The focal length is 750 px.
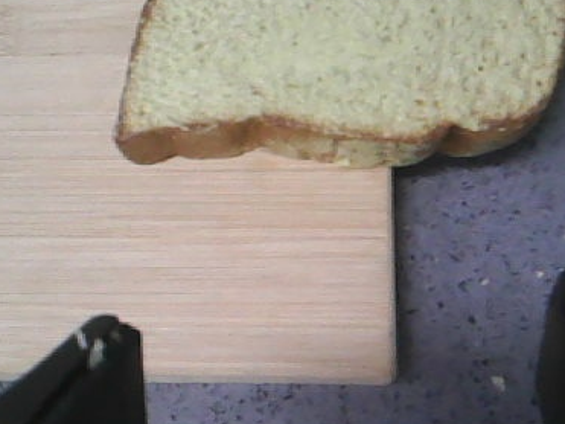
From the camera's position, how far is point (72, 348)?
10.4cm

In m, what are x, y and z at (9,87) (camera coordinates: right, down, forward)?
(-0.095, -0.044, 0.267)

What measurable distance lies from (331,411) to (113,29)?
15.3 cm

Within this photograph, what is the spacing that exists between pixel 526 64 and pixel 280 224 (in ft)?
0.30

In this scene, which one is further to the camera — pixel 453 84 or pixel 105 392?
pixel 453 84

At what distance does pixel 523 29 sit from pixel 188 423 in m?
0.16

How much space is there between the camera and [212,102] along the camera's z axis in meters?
0.23

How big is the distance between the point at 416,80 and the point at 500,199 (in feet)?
0.17

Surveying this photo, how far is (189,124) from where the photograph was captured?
0.766ft

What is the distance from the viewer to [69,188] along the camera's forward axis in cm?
25.0

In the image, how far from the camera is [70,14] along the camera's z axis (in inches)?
10.86

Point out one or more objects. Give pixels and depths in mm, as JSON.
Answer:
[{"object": "bread", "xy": [349, 16], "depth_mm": 239}]

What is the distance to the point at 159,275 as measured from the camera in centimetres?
23.5

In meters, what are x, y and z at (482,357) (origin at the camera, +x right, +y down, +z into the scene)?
(0.060, 0.044, 0.227)

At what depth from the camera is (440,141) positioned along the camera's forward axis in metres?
0.23

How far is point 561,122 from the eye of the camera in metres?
0.25

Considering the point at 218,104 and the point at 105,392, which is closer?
the point at 105,392
